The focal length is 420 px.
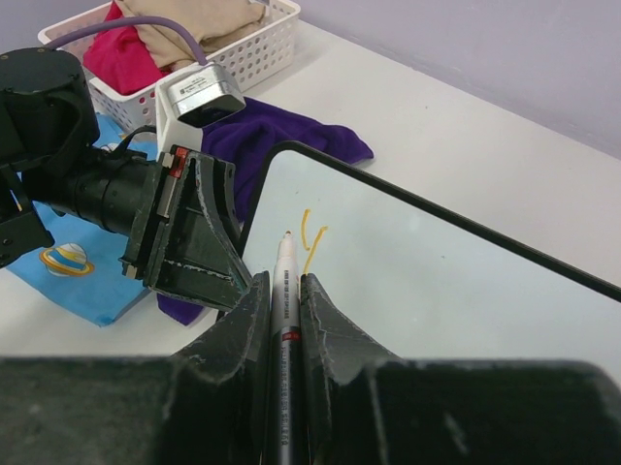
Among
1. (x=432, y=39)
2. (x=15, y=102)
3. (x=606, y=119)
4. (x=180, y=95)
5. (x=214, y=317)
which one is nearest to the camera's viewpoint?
(x=15, y=102)

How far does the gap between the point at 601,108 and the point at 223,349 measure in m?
0.61

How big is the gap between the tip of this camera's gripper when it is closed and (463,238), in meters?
0.12

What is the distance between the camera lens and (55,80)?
23.9cm

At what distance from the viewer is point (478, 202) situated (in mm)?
492

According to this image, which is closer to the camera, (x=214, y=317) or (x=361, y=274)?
(x=361, y=274)

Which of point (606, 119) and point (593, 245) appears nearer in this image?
point (593, 245)

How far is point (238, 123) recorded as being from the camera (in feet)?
1.63

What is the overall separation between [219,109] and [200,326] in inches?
8.11

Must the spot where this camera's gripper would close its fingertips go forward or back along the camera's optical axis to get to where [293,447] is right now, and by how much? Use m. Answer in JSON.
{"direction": "back", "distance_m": 0.069}

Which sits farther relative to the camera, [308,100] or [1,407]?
[308,100]

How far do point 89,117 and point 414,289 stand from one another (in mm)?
234

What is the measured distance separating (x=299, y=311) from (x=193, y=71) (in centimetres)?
20.7

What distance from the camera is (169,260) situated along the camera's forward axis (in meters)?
0.28

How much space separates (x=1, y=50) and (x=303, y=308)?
0.68m

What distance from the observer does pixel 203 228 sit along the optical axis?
0.923ft

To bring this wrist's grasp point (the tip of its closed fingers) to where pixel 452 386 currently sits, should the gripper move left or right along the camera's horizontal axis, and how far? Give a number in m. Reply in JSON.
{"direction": "right", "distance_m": 0.020}

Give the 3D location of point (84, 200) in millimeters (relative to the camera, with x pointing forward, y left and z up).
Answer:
(283, 157, 23)

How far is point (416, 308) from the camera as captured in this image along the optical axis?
0.25 m

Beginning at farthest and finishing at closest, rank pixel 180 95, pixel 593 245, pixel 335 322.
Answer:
1. pixel 593 245
2. pixel 180 95
3. pixel 335 322

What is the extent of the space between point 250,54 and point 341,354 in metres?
0.55

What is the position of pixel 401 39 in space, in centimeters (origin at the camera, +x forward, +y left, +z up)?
(64.0, -13.6, 29.3)

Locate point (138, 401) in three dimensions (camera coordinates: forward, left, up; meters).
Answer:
(0.033, 0.014, -0.014)

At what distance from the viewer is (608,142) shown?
0.55m

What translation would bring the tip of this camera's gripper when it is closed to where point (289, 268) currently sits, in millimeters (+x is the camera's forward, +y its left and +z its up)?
(8, -1, 4)

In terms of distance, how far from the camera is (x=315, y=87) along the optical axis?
2.006ft

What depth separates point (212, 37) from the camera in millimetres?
512
